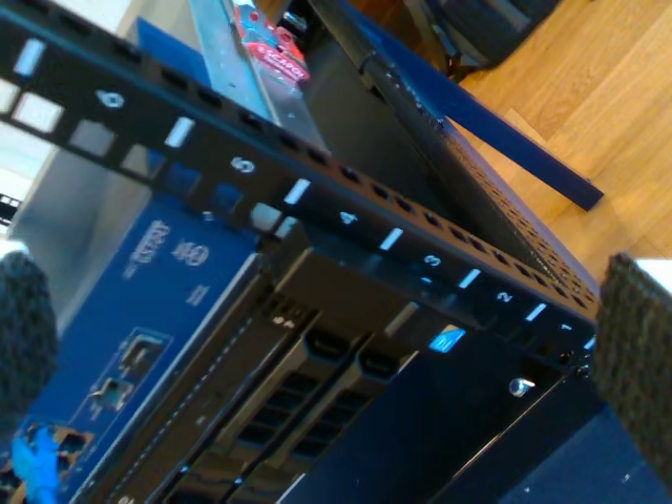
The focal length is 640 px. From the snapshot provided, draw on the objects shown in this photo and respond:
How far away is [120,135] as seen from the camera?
207mm

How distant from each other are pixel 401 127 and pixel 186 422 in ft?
1.106

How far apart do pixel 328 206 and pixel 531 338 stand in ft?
0.434

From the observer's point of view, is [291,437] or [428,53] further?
[428,53]

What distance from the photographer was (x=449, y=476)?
1.189 ft

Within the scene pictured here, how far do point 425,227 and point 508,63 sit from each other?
1.389 m

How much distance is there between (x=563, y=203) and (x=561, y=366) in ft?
3.256

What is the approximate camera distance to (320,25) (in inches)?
29.95

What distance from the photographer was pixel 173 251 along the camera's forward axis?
239mm

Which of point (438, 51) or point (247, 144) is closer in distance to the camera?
point (247, 144)

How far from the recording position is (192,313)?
255 mm

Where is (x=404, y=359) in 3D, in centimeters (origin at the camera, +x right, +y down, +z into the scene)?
(2.6, 4.7, 27.2)

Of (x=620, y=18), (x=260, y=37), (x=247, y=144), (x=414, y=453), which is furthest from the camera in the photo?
(x=620, y=18)

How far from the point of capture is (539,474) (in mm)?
352

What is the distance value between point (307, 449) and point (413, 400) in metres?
0.092

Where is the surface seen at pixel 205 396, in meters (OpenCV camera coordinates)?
(-0.057, 0.060, 0.264)

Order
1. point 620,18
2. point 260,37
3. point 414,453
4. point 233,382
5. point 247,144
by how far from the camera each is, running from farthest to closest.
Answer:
1. point 620,18
2. point 260,37
3. point 414,453
4. point 233,382
5. point 247,144

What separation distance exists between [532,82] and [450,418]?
1.230 m

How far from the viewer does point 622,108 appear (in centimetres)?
122.8

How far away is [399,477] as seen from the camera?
37.6cm

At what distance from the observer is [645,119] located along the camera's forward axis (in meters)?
1.182

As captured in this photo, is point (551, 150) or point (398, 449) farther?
point (551, 150)

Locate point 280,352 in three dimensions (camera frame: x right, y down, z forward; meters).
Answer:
(-0.025, 0.041, 0.258)
